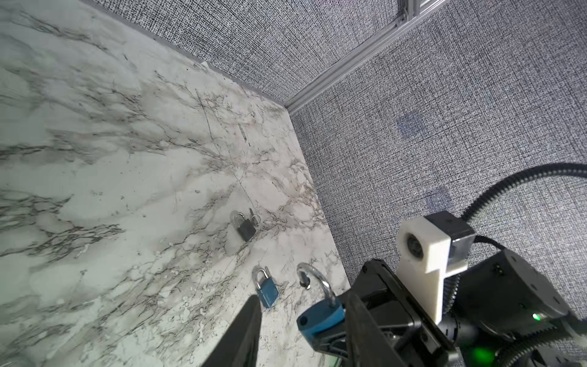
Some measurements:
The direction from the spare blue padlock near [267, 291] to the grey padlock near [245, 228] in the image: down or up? up
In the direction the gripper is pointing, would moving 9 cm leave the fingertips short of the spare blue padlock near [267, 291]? Yes.
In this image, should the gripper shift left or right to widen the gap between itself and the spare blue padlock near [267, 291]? right
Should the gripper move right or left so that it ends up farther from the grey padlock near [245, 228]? right
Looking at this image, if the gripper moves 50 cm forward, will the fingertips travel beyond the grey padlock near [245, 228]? Yes.
